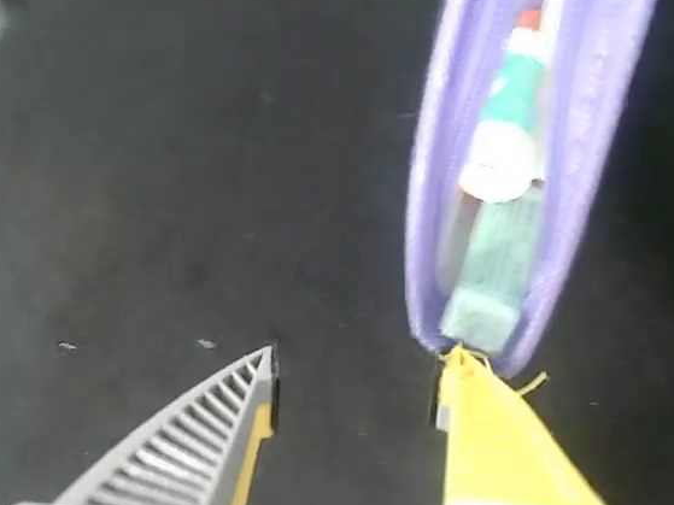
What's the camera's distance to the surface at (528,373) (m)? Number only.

0.295

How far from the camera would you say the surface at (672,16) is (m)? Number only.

0.296

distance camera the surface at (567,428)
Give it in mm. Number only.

283

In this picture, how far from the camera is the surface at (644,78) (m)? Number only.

0.297

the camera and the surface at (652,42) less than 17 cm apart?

No

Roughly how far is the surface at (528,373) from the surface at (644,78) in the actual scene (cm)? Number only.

16.9

